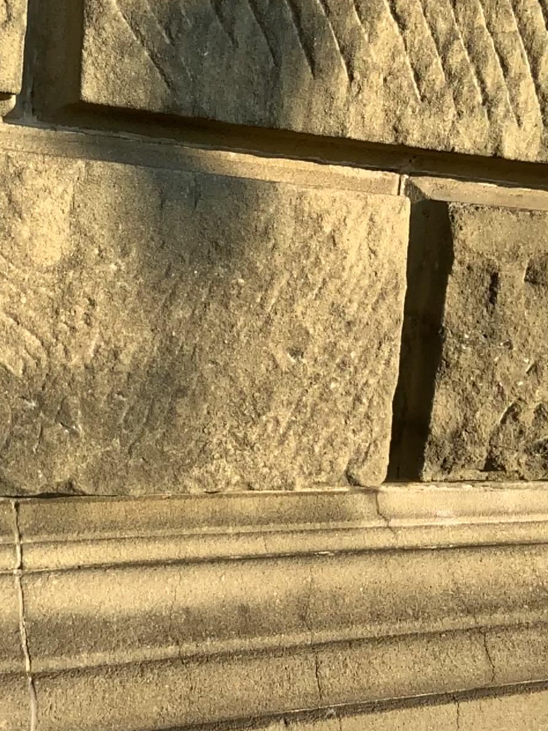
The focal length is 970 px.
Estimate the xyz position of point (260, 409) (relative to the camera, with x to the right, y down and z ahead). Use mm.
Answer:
(-20, 63, 1386)

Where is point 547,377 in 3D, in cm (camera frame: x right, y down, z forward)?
(45, 2, 160)

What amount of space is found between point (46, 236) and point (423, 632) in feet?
2.69

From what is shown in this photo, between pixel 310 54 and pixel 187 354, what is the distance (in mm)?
438

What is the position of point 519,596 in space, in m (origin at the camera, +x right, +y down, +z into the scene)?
(0.41, 0.38, 1.61)

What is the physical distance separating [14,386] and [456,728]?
2.82 feet

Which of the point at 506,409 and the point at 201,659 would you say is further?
the point at 506,409

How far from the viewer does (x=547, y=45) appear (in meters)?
1.47

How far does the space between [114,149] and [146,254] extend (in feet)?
0.47

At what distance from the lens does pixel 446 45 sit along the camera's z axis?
140 cm

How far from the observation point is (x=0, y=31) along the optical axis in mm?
1148

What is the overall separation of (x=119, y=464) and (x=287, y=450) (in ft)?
0.83

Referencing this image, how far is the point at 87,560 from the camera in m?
1.36

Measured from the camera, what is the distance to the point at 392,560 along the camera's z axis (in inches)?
61.4

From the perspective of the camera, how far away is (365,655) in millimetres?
1423

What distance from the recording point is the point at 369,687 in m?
1.42

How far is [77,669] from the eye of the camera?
1.26 metres

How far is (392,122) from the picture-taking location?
1391 mm

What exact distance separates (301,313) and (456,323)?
0.27 m
